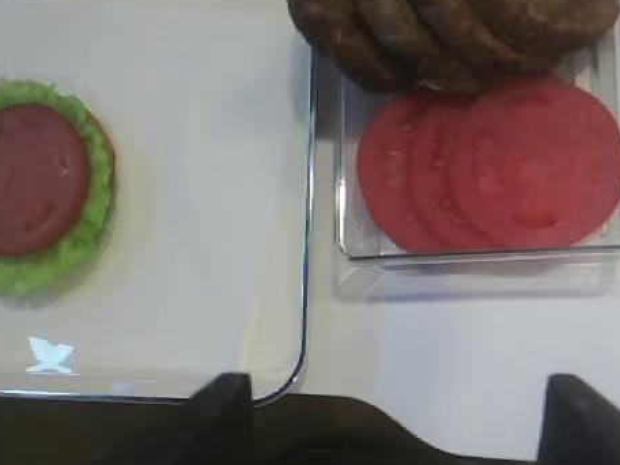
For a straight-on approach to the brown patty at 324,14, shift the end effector 30mm left and 71mm up.
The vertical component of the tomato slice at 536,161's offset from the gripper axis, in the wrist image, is 11mm up.
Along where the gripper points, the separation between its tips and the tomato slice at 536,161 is 195mm.
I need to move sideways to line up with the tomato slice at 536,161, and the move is 63mm right.
